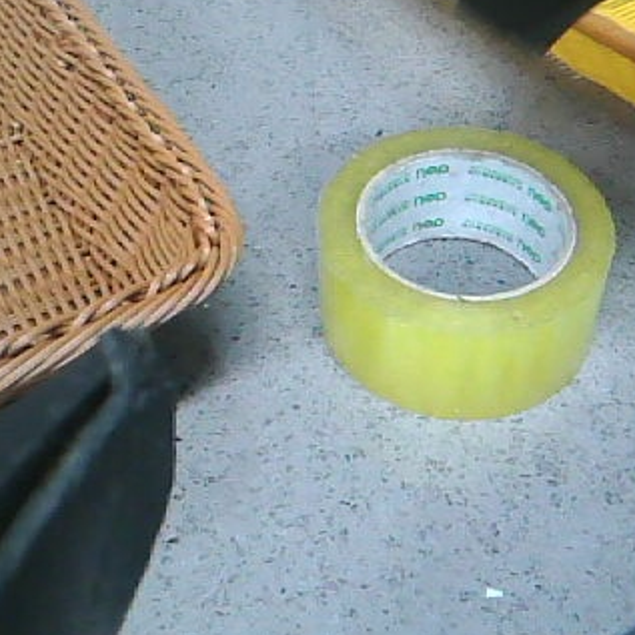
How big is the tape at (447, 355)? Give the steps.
Actual size ≈ 10.0 cm
Opposite edges: (321, 273), (605, 273)
Size in the image = 605 - 321 = 284 px
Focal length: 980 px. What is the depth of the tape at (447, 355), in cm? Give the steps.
Distance = focal length * actual size / size in the image = 980 * 10.0 / 284 = 34.5 cm
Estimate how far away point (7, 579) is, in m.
0.075
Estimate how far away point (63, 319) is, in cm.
29.3
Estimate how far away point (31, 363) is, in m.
0.282
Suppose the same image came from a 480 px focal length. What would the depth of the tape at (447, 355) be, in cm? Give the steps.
Distance = focal length * actual size / size in the image = 480 * 10.0 / 284 = 16.9 cm
